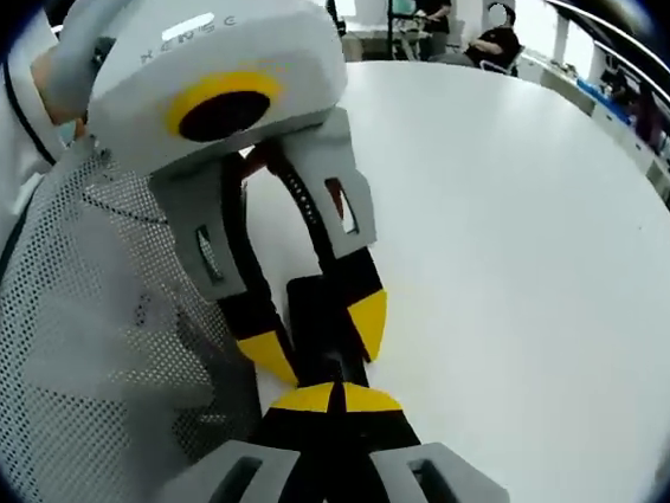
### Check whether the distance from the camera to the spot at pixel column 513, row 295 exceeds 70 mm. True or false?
true

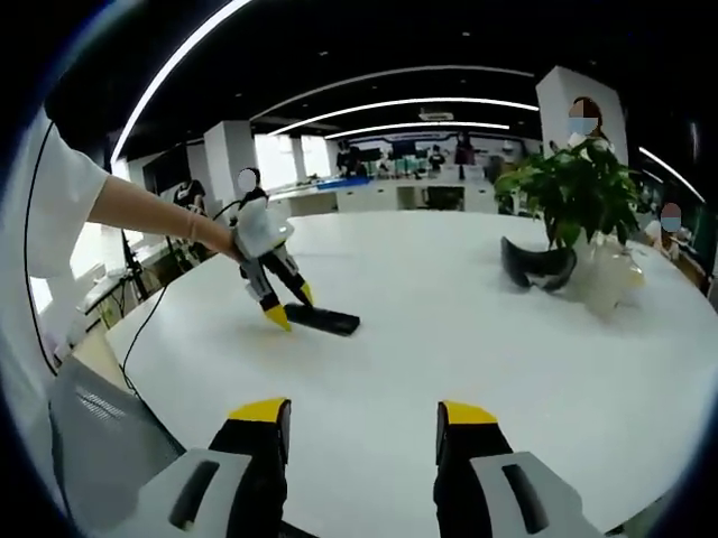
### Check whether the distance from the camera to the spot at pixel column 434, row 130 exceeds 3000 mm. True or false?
true

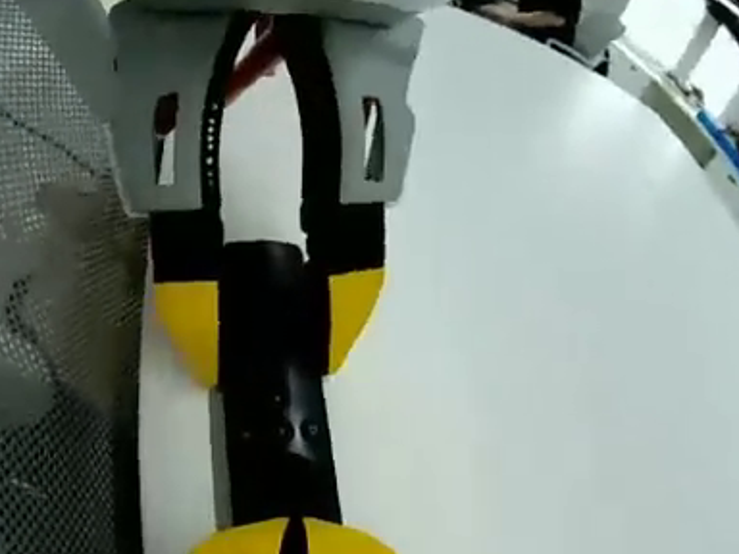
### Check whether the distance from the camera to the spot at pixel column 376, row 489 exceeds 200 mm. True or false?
false

